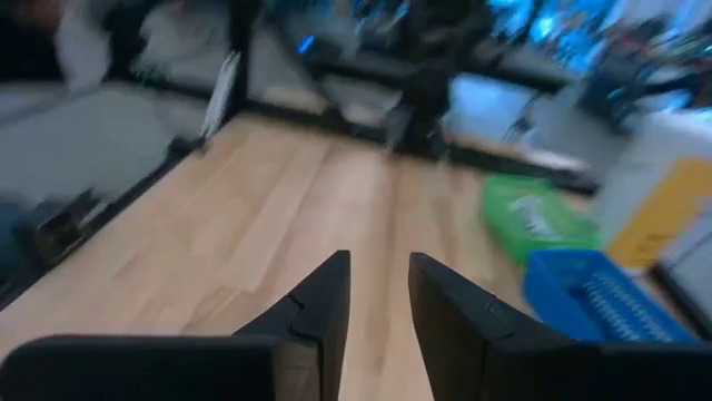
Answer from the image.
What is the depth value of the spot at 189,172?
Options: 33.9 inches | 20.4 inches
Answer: 20.4 inches
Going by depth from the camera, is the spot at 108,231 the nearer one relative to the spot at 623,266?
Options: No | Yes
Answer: Yes
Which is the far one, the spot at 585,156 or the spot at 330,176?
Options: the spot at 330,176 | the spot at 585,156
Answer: the spot at 585,156
